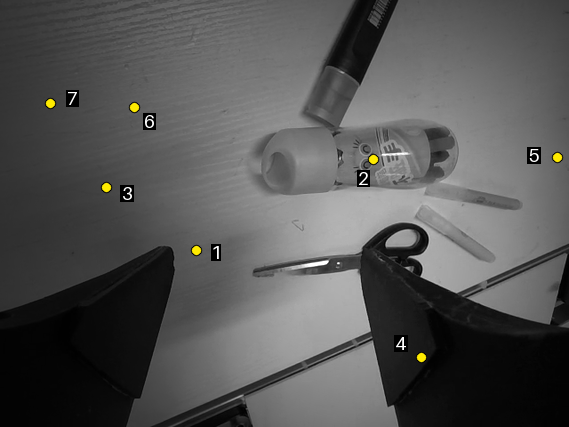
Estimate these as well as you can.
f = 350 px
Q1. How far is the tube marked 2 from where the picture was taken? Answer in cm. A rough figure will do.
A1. Approximately 22 cm.

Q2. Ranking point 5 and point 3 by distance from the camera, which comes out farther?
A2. Point 5.

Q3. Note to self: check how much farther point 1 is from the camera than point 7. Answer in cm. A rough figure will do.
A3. Approximately 6 cm.

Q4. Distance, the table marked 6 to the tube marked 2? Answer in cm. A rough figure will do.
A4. Approximately 15 cm.

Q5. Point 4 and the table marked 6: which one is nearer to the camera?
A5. Point 4.

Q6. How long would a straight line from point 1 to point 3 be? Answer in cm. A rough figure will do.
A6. Approximately 7 cm.

